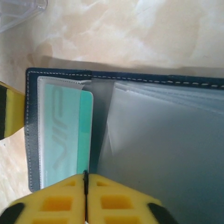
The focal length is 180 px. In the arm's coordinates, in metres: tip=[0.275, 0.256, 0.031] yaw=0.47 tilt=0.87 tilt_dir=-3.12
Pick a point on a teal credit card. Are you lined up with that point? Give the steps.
Teal credit card: at (65, 132)
Where the gripper would land if lowered straight down: (103, 175)
Gap right in the picture ≈ -0.026 m
Gap up in the picture ≈ 0.021 m
Picture right, in the arm's axes = (cos(yaw), sin(yaw)) = (cos(0.47), sin(0.47)) = (0.892, 0.453)
Picture up, in the arm's axes = (-sin(yaw), cos(yaw)) = (-0.453, 0.892)
Move = gap right × picture right + gap up × picture up = -0.026 × (0.892, 0.453) + 0.021 × (-0.453, 0.892) = (-0.033, 0.007) m
New position = tip + move = (0.275, 0.256) + (-0.033, 0.007) = (0.242, 0.263) m
Length of the move = √((-0.033)² + 0.007²) = 0.034 m
Lined up (within 0.02 m)? 0.034 ≥ 0.02, so no
